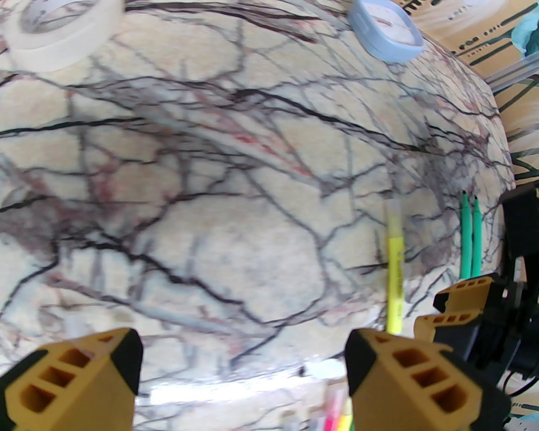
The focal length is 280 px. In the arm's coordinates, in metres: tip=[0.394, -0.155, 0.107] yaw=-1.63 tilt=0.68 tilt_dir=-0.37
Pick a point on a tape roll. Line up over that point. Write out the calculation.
Tape roll: at (36, 51)
Going straight down, the gripper lands at: (196, 297)
Offset right in the picture ≈ -0.139 m
Offset up in the picture ≈ 0.170 m
Picture right, in the arm's axes = (cos(yaw), sin(yaw)) = (cos(-1.63), sin(-1.63)) = (-0.059, -0.998)
Picture up, in the arm's axes = (-sin(yaw), cos(yaw)) = (0.998, -0.059)
Move = offset right * picture right + offset up * picture up = -0.139 * (-0.059, -0.998) + 0.170 * (0.998, -0.059) = (0.178, 0.129) m
Target = tip + move = (0.394, -0.155) + (0.178, 0.129) = (0.572, -0.026) m
Length of the move = sqrt(0.178^2 + 0.129^2) = 0.220 m
Lined up already (within 0.02 m)? 0.220 >= 0.02, so no
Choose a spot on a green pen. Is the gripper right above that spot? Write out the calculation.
Green pen: at (478, 229)
Going straight down, the gripper lands at: (196, 297)
Offset right in the picture ≈ 0.374 m
Offset up in the picture ≈ 0.043 m
Picture right, in the arm's axes = (cos(yaw), sin(yaw)) = (cos(-1.63), sin(-1.63)) = (-0.059, -0.998)
Picture up, in the arm's axes = (-sin(yaw), cos(yaw)) = (0.998, -0.059)
Move = offset right * picture right + offset up * picture up = 0.374 * (-0.059, -0.998) + 0.043 * (0.998, -0.059) = (0.021, -0.376) m
Target = tip + move = (0.394, -0.155) + (0.021, -0.376) = (0.415, -0.531) m
Length of the move = sqrt(0.021^2 + (-0.376)^2) = 0.377 m
Lined up (within 0.02 m)? 0.377 >= 0.02, so no
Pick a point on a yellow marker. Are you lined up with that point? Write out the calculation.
Yellow marker: at (396, 241)
Going straight down, the gripper lands at: (196, 297)
Offset right in the picture ≈ 0.182 m
Offset up in the picture ≈ 0.036 m
Picture right, in the arm's axes = (cos(yaw), sin(yaw)) = (cos(-1.63), sin(-1.63)) = (-0.059, -0.998)
Picture up, in the arm's axes = (-sin(yaw), cos(yaw)) = (0.998, -0.059)
Move = offset right * picture right + offset up * picture up = 0.182 * (-0.059, -0.998) + 0.036 * (0.998, -0.059) = (0.025, -0.184) m
Target = tip + move = (0.394, -0.155) + (0.025, -0.184) = (0.419, -0.339) m
Length of the move = sqrt(0.025^2 + (-0.184)^2) = 0.186 m
Lined up (within 0.02 m)? 0.186 >= 0.02, so no
